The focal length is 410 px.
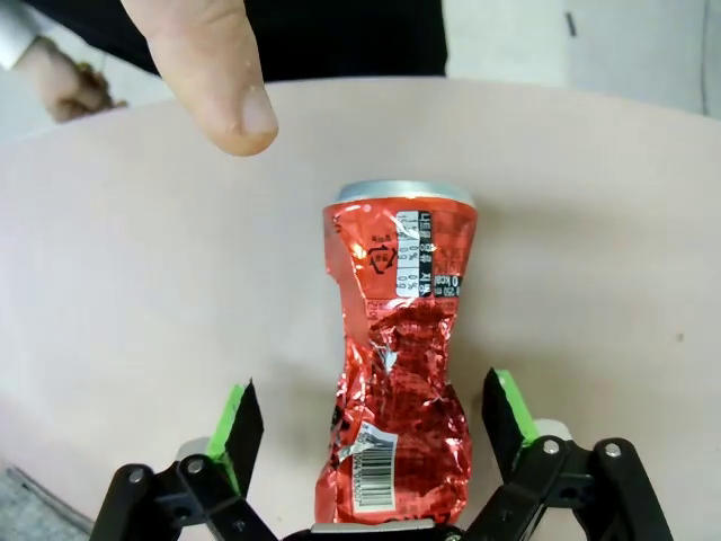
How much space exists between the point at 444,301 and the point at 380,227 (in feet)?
0.086

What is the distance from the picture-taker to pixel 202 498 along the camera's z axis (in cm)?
8.2

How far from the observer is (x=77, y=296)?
0.205 meters

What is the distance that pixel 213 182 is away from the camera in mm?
177

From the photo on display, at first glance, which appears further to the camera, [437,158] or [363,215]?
[437,158]

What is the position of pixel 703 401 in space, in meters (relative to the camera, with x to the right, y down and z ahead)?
(0.142, 0.050, 0.121)

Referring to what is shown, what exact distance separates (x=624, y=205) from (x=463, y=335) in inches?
3.18

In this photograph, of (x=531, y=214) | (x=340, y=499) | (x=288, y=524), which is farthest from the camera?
(x=288, y=524)

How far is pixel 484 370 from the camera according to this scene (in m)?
0.147

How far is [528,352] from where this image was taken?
0.467 ft

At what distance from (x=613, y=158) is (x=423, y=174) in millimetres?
76

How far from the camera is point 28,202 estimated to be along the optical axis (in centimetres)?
22.4

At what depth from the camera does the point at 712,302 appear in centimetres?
12.1

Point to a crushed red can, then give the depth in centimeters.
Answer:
(394,373), 11.4 centimeters

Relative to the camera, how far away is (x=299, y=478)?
16.7 centimetres

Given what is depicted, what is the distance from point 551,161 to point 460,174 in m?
0.036

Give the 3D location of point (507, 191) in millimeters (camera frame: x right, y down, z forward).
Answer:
(55, -34, 144)
